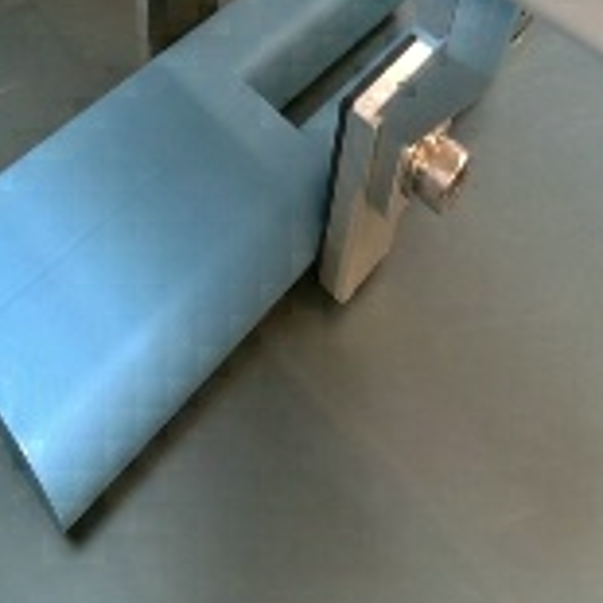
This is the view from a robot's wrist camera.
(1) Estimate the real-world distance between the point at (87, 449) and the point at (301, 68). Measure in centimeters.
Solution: 10.0 centimetres
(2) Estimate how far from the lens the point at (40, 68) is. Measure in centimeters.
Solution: 16.3 centimetres
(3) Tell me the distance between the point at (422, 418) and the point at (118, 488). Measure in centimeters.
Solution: 6.3 centimetres
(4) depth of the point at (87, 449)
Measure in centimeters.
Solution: 11.1 centimetres
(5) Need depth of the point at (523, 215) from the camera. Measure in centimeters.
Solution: 16.1 centimetres
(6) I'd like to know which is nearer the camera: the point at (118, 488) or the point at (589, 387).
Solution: the point at (118, 488)
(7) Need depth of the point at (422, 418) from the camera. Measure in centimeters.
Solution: 13.1 centimetres
